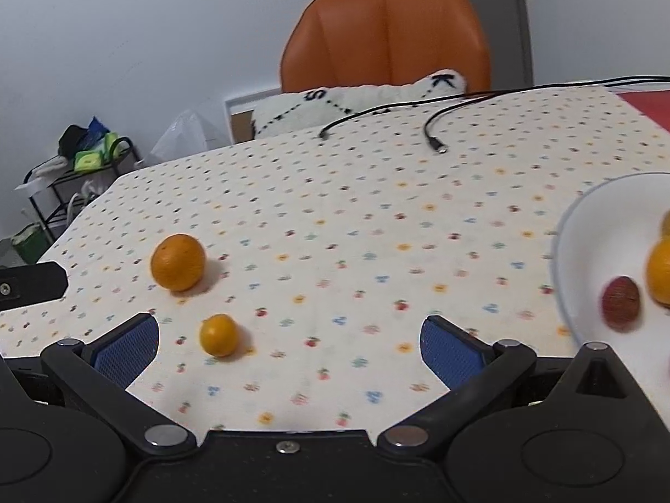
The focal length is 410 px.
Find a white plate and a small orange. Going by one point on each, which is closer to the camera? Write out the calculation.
White plate: pixel (606, 230), depth ≈ 19.5 cm
Small orange: pixel (219, 334), depth ≈ 22.9 cm
Compare the depths: 19.5 < 22.9
Answer: white plate
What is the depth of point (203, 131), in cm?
162.1
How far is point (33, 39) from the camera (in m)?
1.637
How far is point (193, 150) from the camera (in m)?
1.636
